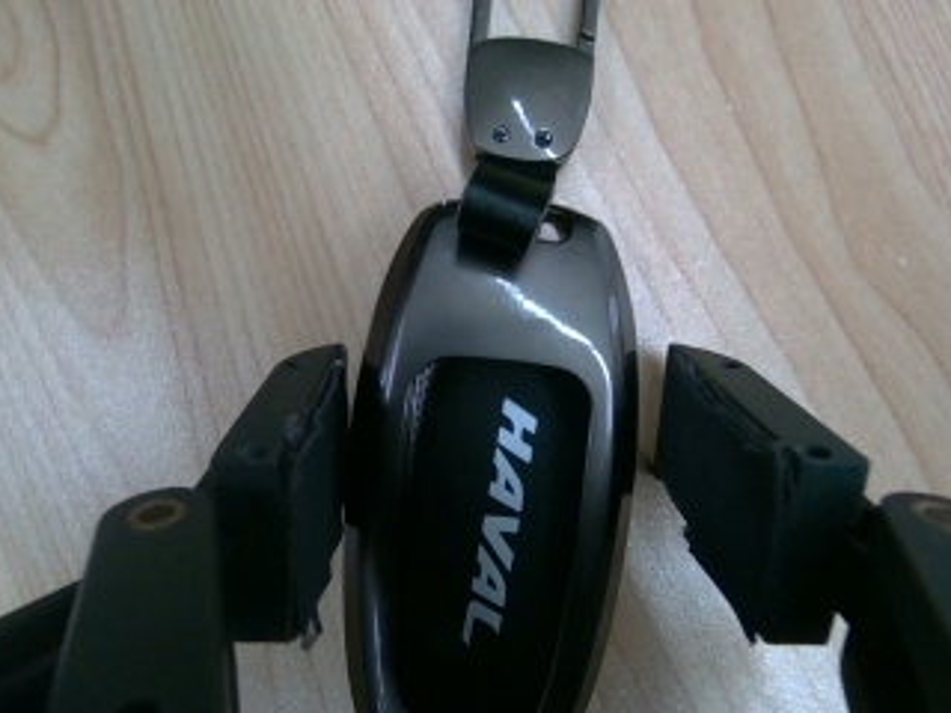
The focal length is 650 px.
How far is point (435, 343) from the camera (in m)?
0.080
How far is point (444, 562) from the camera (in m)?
0.082
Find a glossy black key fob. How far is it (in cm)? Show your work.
Pixel: (491, 429)
Opposite edges: (352, 454), (635, 463)
Size in pixels = √((635 - 352)² + (463 - 454)²) = 283 px
True size ≈ 3.6 cm
Distance = focal length · true size / size in pixels = 650 · 3.6 / 283 = 8.3 cm
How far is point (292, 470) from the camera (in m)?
0.068
